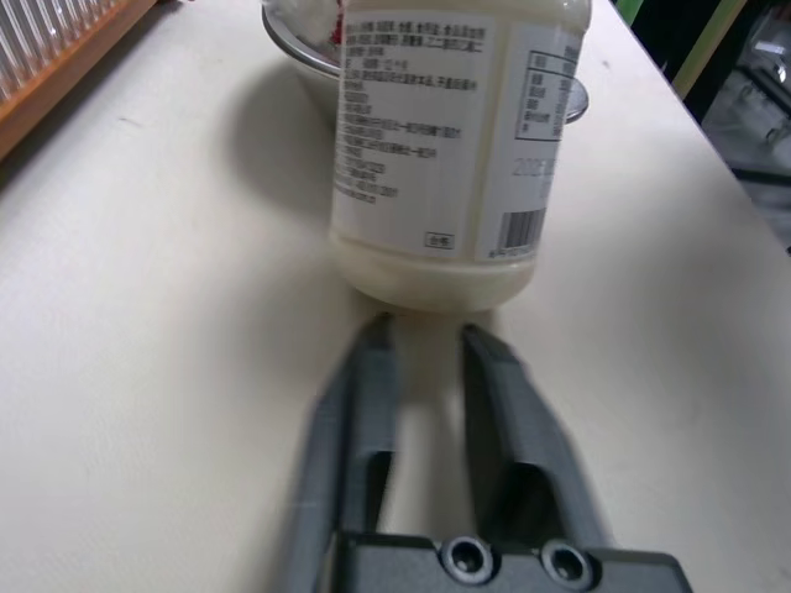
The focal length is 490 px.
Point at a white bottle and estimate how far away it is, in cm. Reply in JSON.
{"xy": [454, 85], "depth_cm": 9.9}
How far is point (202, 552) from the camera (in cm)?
9.8
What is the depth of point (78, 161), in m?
0.17
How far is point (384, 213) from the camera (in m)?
0.11
